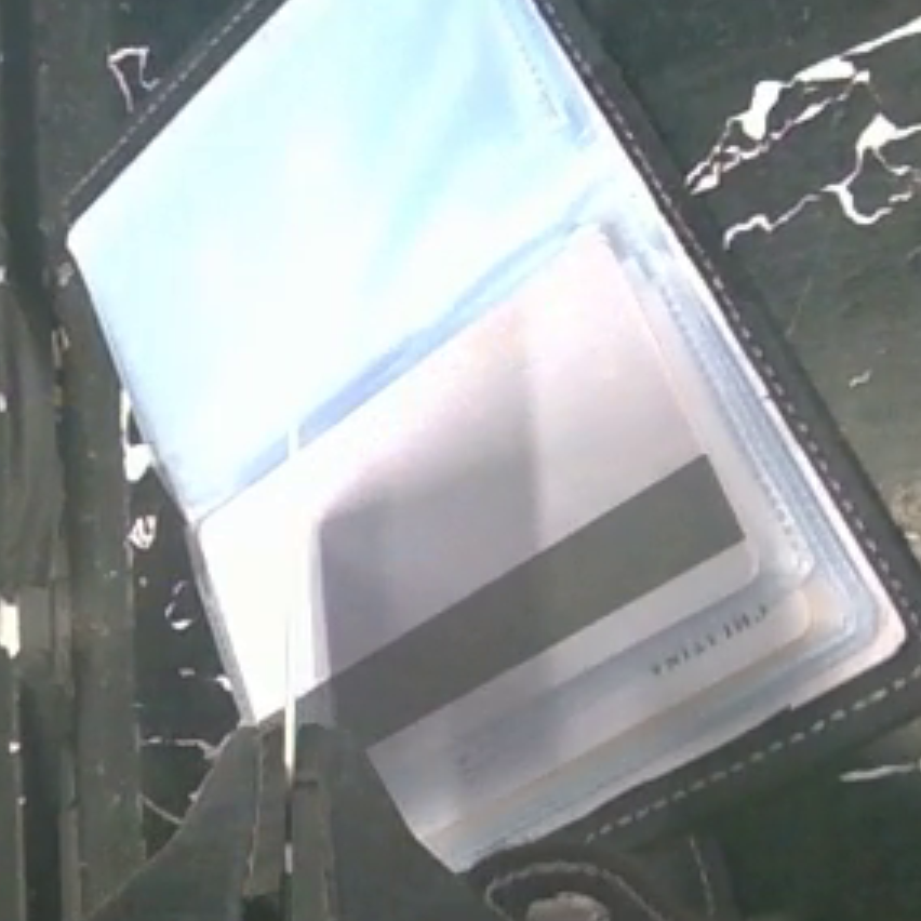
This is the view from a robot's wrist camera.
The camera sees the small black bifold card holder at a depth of 19.7 cm.
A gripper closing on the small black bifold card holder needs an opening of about 9.8 cm.
